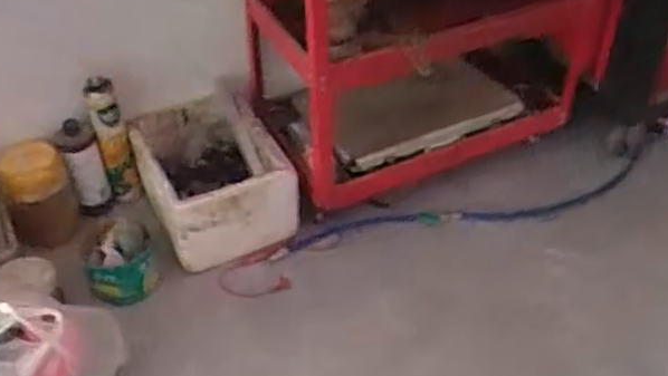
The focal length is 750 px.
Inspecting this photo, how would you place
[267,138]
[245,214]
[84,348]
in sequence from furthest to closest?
[267,138] > [245,214] > [84,348]

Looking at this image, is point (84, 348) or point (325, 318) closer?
point (84, 348)

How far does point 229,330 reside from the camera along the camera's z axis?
1505mm

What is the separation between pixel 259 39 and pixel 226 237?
1.508 ft

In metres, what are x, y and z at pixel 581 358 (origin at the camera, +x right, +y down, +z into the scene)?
(0.460, 0.318, 1.390)

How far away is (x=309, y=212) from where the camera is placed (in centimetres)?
155.8

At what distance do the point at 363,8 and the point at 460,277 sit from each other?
1.995 feet

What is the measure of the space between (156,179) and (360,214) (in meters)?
0.424

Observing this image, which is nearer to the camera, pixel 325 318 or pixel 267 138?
pixel 325 318

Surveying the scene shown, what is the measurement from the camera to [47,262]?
1.361 meters

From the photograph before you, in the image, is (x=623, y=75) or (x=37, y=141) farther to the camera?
(x=623, y=75)

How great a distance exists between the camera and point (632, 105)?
169.7 centimetres

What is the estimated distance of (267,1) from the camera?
6.095 ft

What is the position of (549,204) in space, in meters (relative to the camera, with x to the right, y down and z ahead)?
(0.484, 0.038, 1.685)

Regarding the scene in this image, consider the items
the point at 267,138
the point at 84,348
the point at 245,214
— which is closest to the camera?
the point at 84,348

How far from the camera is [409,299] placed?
1471 millimetres

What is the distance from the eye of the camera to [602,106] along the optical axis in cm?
168.2

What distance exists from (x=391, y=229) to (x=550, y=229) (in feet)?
1.143

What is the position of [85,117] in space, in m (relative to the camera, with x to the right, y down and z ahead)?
(-0.460, -0.130, 1.398)

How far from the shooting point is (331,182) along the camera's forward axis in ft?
5.034

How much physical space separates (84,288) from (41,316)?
0.991ft

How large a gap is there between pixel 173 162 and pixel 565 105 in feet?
2.862

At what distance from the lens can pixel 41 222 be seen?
5.017ft
